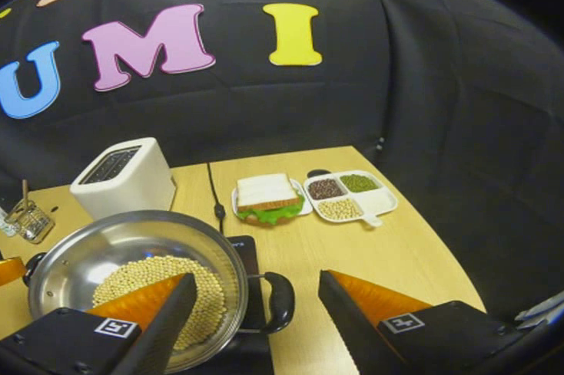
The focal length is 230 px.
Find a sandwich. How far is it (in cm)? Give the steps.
Pixel: (268, 200)
Edge pixels: (237, 199), (303, 199)
Apparent span = 303 - 237 = 66 px
Physical span ≈ 10.9 cm
Distance = focal length × physical span / apparent span = 230 × 10.9 / 66 = 38.0 cm
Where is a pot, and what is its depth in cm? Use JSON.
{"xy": [138, 235], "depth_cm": 27.9}
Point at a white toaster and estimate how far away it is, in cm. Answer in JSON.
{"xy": [124, 182], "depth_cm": 29.9}
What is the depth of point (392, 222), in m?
0.35
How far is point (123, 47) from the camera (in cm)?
38.7
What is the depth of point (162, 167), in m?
0.45
